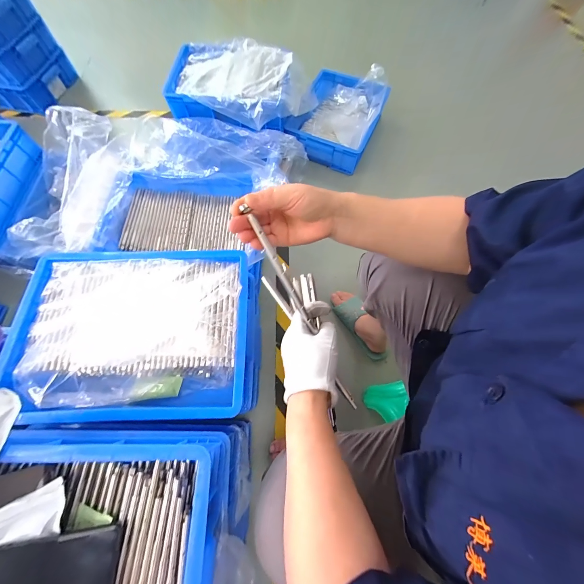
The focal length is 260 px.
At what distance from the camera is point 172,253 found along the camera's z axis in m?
0.503

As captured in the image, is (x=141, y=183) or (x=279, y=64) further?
(x=279, y=64)

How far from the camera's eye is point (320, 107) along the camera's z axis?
41.44 inches

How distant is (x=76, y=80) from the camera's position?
1142mm

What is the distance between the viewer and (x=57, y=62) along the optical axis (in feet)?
3.543

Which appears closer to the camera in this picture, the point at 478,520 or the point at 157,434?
the point at 478,520

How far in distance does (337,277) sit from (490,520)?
0.667 meters

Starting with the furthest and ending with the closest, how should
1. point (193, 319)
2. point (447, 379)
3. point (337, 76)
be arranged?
point (337, 76), point (193, 319), point (447, 379)

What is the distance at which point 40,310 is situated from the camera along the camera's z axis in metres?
0.466

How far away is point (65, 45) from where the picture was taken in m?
1.609

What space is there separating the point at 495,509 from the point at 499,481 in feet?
0.051

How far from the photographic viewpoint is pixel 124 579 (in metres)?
0.280

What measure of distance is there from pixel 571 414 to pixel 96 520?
0.454m

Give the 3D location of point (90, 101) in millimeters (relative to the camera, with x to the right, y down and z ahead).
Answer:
(-952, -899, 1195)

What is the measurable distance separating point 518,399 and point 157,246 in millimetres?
768

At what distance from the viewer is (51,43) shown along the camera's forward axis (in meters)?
1.033

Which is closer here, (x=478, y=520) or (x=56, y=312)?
(x=478, y=520)

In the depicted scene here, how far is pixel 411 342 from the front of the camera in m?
0.432

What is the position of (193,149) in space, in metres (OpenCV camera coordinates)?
(-0.250, -0.362, 0.645)

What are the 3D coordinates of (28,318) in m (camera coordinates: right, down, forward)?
(-0.485, 0.049, 0.466)

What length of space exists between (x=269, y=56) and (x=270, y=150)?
31.9 centimetres

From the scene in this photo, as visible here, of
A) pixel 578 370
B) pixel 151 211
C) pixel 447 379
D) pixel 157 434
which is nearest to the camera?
pixel 578 370

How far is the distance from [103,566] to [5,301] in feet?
3.699
